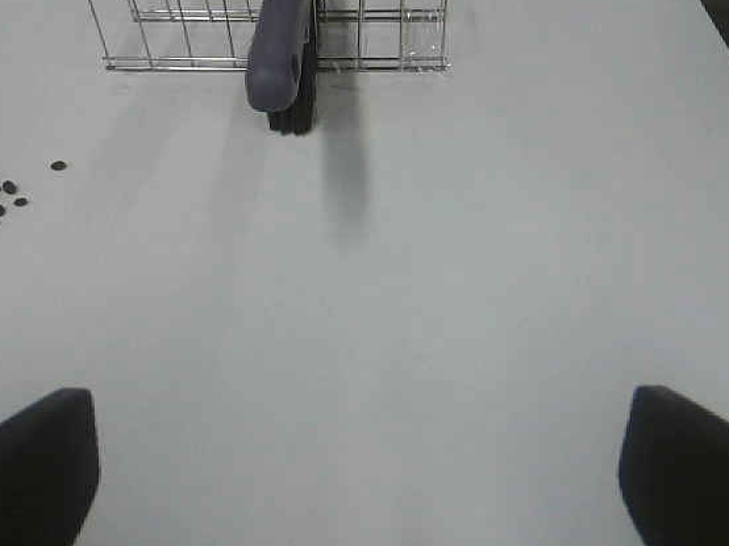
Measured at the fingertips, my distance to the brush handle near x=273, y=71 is 27.1 centimeters.
